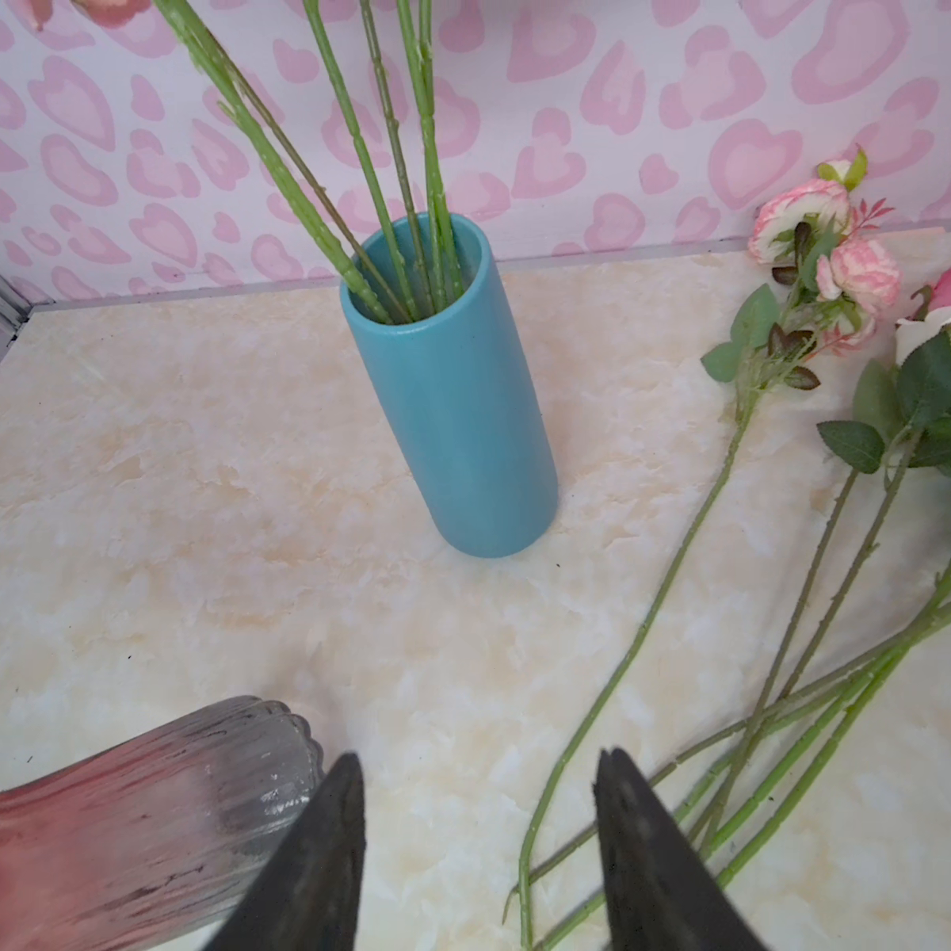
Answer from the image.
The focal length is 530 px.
Q: To slide the broad leaf at pixel (927, 374) toward the blue vase at pixel (446, 368), which way do I push it, left or right, from the camera's view?
A: left
Q: If you stood facing the lens, would the broad leaf at pixel (927, 374) be on your right compared to the blue vase at pixel (446, 368)?
A: no
